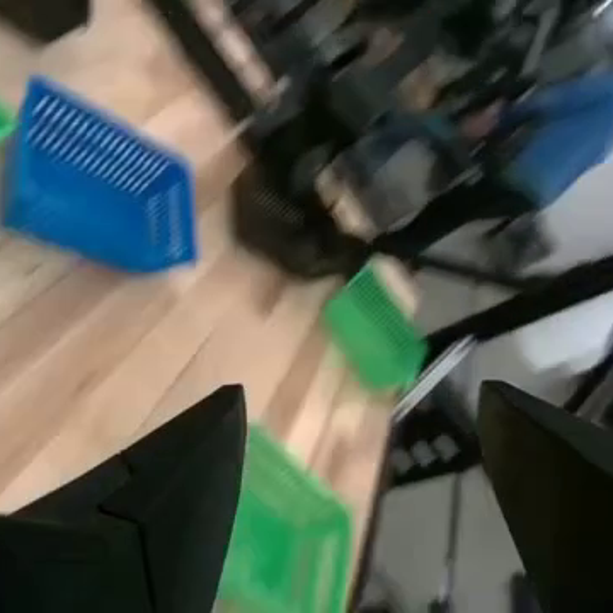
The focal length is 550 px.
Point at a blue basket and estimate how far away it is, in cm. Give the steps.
Pixel: (97, 189)
Edges: (14, 149), (192, 216)
Span in pixels = √((192 - 14)² + (216 - 149)²) = 190 px
Physical span ≈ 15.2 cm
Depth = focal length × physical span / span in pixels = 550 × 15.2 / 190 = 44.0 cm
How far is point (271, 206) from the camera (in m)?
0.705
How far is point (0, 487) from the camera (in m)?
0.326
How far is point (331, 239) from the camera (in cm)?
78.2
